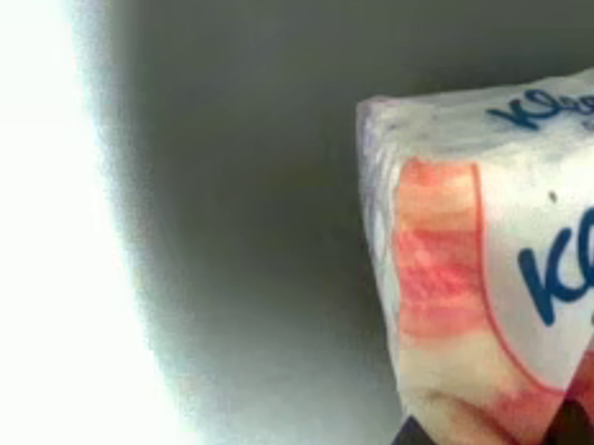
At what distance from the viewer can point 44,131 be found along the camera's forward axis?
0.10m

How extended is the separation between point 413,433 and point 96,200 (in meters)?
0.05

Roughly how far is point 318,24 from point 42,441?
0.06m

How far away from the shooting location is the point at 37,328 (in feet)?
0.37

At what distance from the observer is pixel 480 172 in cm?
7.1

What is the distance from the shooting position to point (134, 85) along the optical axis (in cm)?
10.0

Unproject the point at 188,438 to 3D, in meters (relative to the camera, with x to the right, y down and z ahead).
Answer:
(-0.013, 0.028, 0.116)

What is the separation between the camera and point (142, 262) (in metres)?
0.11

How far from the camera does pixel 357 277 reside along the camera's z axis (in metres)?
0.11

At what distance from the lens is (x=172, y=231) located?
10.7cm

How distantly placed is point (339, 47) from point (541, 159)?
0.117ft

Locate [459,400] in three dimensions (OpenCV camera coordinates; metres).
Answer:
(0.015, 0.017, 0.077)

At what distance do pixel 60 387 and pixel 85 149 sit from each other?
31 mm

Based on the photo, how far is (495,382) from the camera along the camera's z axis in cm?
7.6

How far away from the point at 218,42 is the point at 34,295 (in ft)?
0.13

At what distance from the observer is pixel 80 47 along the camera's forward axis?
0.324ft

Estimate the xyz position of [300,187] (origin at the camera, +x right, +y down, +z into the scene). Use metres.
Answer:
(0.001, -0.004, 0.104)
